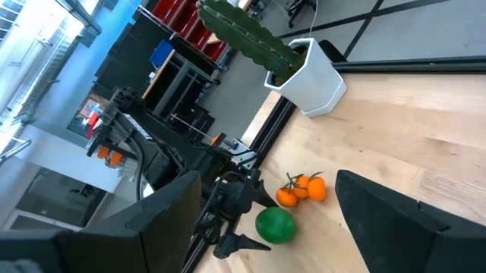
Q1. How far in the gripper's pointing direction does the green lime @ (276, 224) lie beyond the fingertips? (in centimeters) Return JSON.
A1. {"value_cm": 27.1}

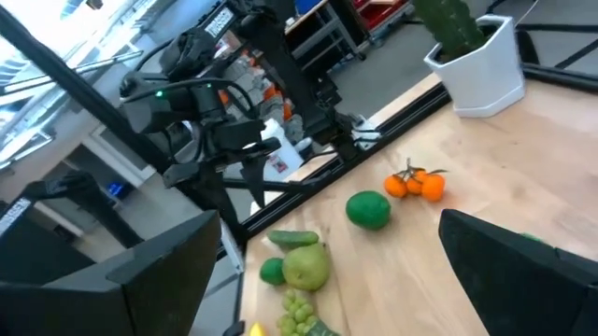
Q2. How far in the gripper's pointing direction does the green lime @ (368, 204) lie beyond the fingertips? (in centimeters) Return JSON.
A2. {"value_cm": 36.9}

